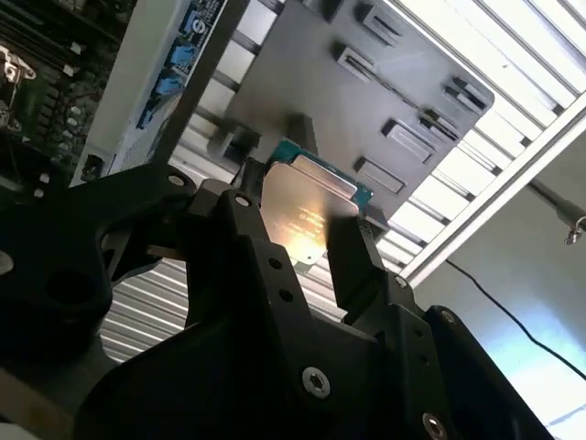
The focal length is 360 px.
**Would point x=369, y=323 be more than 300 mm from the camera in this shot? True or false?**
false

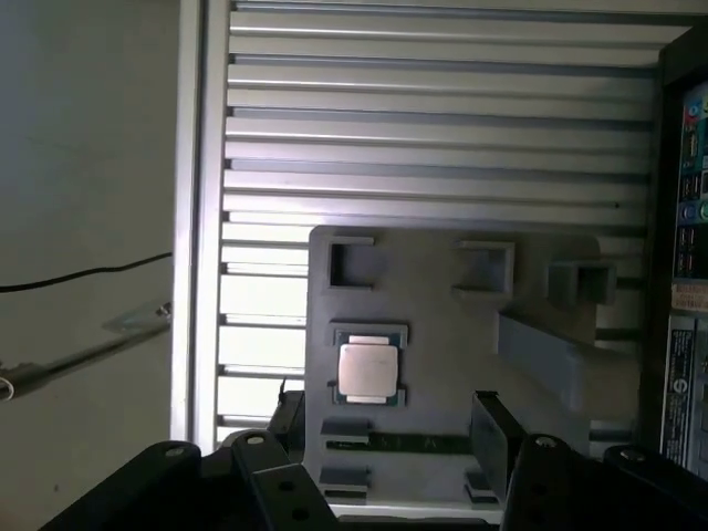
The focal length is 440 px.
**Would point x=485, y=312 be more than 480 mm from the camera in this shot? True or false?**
false

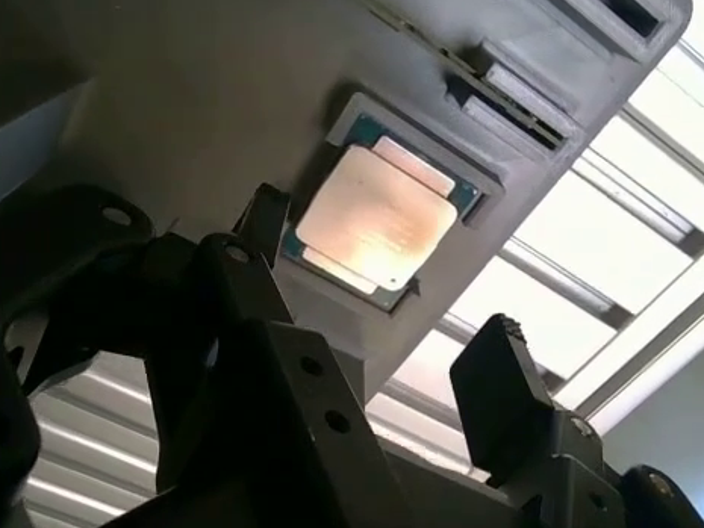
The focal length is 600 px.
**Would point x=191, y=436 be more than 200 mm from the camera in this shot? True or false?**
false

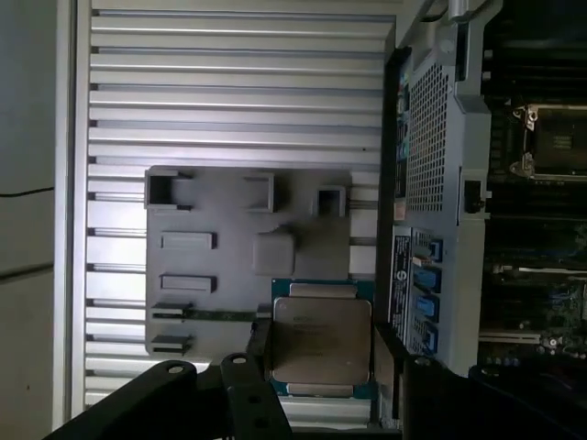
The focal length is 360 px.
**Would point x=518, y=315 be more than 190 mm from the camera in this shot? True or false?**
true

